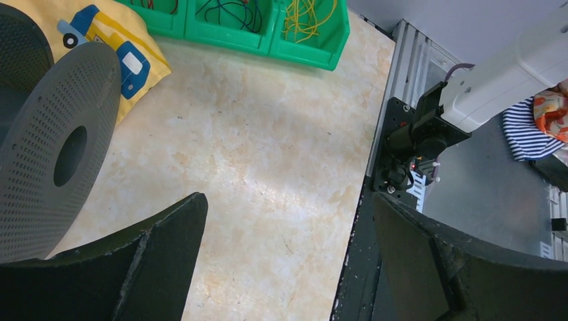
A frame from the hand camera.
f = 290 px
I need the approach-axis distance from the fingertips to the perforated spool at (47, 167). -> 4.7 cm
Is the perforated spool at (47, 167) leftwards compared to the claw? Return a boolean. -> True
